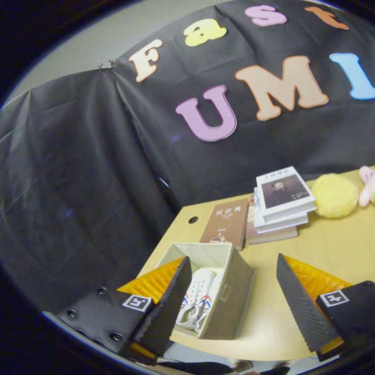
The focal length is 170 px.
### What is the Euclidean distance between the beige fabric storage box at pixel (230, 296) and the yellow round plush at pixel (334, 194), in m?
0.427m

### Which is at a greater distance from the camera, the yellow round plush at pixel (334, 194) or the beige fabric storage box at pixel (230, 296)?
the yellow round plush

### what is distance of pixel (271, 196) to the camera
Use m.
0.508m

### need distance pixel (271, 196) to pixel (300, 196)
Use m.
0.103m

